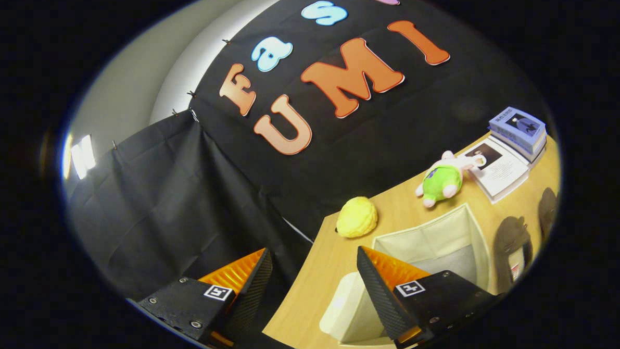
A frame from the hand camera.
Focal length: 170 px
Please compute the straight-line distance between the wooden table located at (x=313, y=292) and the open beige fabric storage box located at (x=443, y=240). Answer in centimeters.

Estimated: 49.7 centimeters.

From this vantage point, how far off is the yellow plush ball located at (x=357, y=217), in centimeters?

Estimated at 54.3 centimeters.

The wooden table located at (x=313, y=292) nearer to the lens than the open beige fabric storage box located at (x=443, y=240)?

nope

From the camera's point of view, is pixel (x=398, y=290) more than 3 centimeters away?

yep

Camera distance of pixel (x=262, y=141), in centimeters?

Around 89.0 centimeters.

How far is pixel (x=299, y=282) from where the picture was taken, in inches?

The camera is 23.3 inches from pixel (x=299, y=282).

